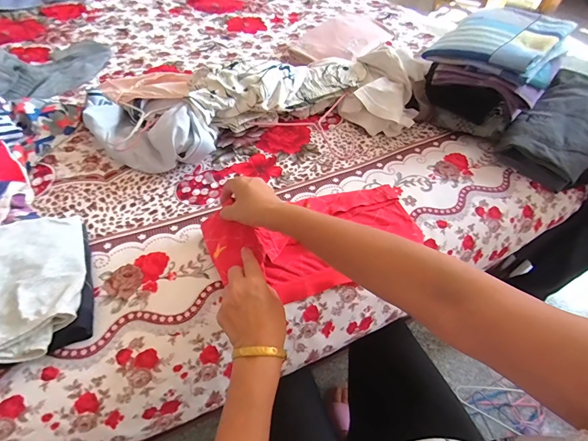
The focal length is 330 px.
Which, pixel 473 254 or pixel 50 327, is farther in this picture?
pixel 473 254

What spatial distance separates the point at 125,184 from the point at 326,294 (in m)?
0.39

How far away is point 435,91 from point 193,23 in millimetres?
691

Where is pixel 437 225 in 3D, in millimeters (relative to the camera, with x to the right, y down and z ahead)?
(236, 9, 546)

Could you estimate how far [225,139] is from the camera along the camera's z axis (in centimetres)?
67.6

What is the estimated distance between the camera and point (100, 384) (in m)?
0.40

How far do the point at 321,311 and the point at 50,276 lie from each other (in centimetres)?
36.2

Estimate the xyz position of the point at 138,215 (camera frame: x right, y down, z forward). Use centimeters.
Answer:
(-25.2, -0.8, 54.2)

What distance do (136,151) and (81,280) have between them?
0.26 meters

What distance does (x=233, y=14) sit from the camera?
3.261 ft

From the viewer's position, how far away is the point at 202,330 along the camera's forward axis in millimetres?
433

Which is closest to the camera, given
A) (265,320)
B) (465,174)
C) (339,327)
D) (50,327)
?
(265,320)

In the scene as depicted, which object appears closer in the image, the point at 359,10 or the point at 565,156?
the point at 565,156

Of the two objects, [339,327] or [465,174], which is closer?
[339,327]

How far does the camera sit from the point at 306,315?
18.34 inches

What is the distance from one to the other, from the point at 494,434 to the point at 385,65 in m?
0.89

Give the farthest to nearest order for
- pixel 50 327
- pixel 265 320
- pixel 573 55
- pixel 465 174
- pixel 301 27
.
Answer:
pixel 573 55
pixel 301 27
pixel 465 174
pixel 50 327
pixel 265 320

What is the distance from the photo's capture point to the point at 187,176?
0.60 m

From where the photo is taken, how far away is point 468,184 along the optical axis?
0.60 meters

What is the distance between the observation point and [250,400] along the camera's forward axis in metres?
0.32

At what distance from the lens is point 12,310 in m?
0.40

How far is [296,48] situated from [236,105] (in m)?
0.29

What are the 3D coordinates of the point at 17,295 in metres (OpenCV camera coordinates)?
(-0.340, 0.093, 0.410)
